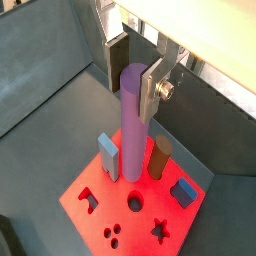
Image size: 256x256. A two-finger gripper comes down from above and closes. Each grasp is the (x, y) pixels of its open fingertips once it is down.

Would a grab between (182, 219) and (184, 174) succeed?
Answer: Yes

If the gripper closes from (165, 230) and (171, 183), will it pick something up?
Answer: No

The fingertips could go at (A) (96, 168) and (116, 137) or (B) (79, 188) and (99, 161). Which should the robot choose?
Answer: A

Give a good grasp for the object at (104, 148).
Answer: [[95, 135], [124, 175]]

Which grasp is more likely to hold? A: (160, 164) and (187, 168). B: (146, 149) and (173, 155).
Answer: B

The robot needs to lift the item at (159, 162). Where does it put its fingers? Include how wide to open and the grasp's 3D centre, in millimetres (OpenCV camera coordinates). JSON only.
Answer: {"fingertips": [[147, 146], [173, 163]], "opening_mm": 55, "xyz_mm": [69, 40, 307]}

